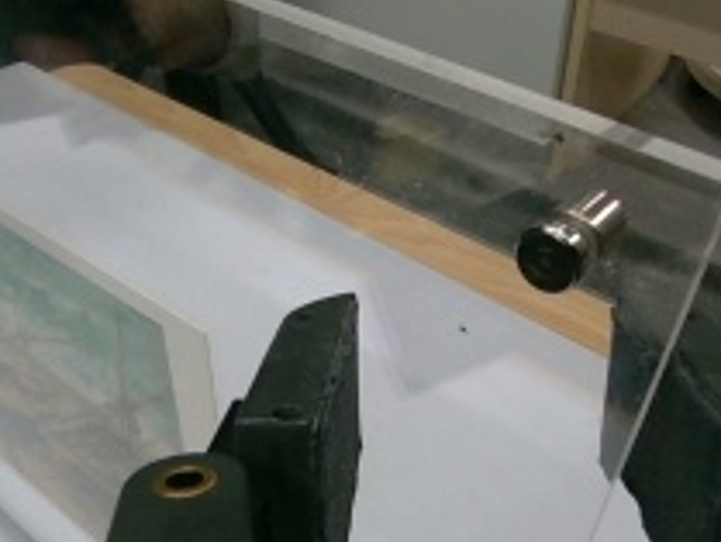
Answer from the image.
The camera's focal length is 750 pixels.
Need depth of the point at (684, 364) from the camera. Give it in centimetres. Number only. 8.3
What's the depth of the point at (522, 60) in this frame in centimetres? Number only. 144.9
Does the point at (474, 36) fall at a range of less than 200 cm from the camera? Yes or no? Yes.
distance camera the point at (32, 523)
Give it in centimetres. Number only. 31.0
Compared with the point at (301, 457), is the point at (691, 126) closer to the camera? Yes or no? No.
